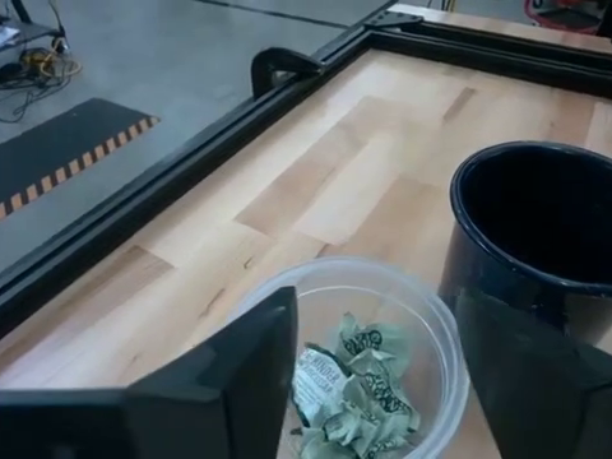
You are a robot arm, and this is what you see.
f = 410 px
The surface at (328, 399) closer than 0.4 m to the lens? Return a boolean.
true
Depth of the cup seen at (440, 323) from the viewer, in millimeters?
192
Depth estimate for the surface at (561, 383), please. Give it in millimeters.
61
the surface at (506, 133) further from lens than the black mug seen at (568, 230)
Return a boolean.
true
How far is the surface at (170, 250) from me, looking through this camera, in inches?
12.2
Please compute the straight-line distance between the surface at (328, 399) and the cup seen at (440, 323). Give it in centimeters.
6.9
